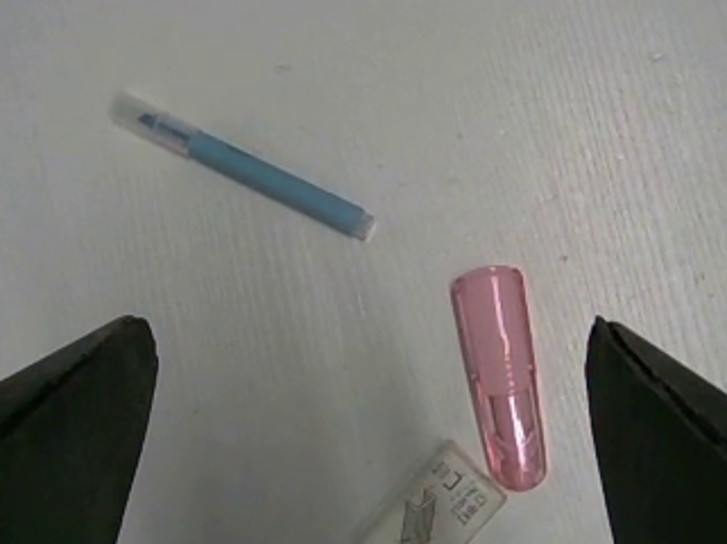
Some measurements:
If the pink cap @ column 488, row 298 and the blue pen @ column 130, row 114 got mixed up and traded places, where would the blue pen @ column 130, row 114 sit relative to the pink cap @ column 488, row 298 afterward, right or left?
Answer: Right.
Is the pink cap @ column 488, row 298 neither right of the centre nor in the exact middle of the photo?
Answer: No.
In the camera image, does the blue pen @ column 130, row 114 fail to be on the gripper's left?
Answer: No.
